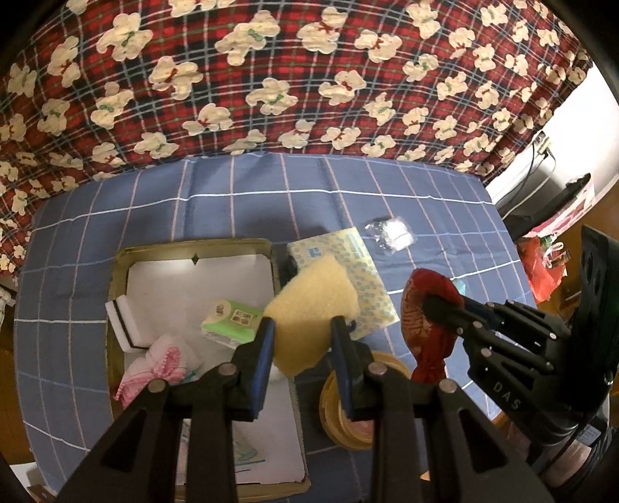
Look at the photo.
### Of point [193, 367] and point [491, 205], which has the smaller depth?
For point [193, 367] versus point [491, 205], closer to the camera is point [193, 367].

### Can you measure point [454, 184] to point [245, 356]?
The distance from point [454, 184] to point [245, 356] is 64.1 centimetres.

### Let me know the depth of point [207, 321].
The distance between the camera and point [207, 321] comes out to 21.4 centimetres.

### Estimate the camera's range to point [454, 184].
The camera sees point [454, 184] at a depth of 50.2 centimetres.

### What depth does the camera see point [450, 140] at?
The distance between the camera and point [450, 140] comes out to 42.5 centimetres.

